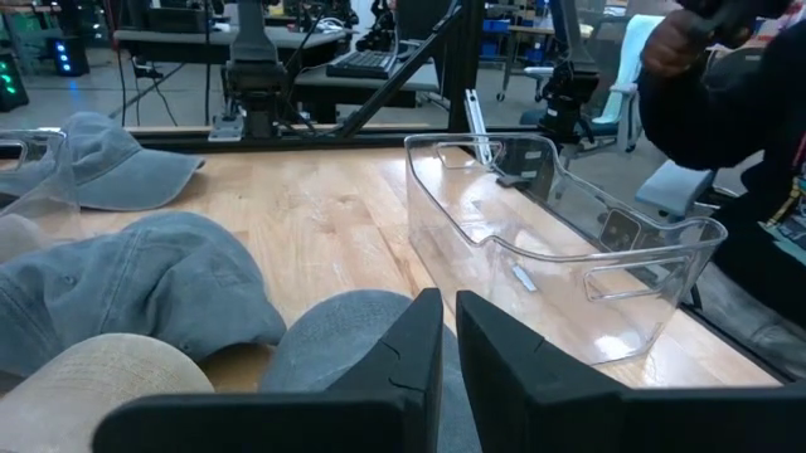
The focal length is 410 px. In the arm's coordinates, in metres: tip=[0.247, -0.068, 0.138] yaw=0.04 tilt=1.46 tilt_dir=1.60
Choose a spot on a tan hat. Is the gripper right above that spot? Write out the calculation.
Tan hat: at (121, 366)
Spot straight below the gripper: below the image
Error right in the image: about -0.151 m
Error up in the image: about 0.067 m
Image right, in the arm's axes = (cos(yaw), sin(yaw)) = (cos(0.04), sin(0.04)) = (0.999, 0.040)
Image up, in the arm's axes = (-sin(yaw), cos(yaw)) = (-0.040, 0.999)
Move = error right * image right + error up * image up = -0.151 * (0.999, 0.040) + 0.067 * (-0.040, 0.999) = (-0.154, 0.061) m
New position = tip + move = (0.247, -0.068) + (-0.154, 0.061) = (0.093, -0.007) m
Length of the move = sqrt((-0.154)^2 + 0.061^2) = 0.166 m
Lined up (within 0.02 m)? 0.166 >= 0.02, so no
